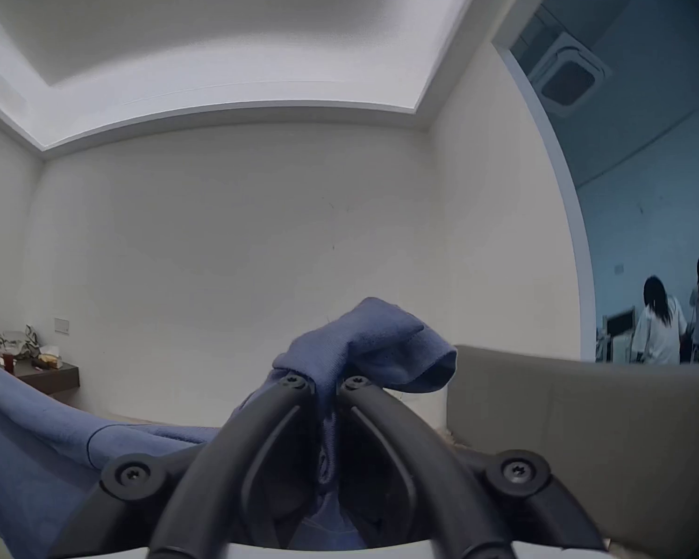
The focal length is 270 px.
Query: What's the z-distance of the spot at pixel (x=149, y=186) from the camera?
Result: Around 1.27 m.
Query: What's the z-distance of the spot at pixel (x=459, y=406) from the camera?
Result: Around 1.21 m.
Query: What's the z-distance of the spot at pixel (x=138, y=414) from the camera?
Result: Around 1.10 m.
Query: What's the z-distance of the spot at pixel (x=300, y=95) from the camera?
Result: Around 1.42 m.
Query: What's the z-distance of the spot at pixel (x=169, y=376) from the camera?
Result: Around 1.17 m.
